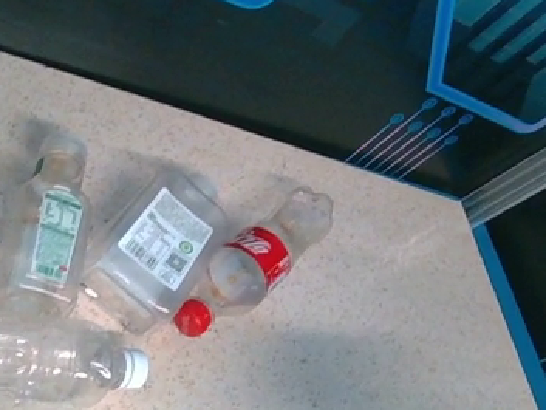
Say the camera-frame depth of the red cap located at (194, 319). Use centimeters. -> It's 49.4 centimeters away.
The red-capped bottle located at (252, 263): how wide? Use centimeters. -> Probably around 5.9 centimeters.
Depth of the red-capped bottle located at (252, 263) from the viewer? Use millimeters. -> 534 millimeters.
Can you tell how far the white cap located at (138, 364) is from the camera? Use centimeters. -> 45.0 centimeters, roughly.
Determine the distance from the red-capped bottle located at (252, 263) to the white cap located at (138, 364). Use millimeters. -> Roughly 143 millimeters.
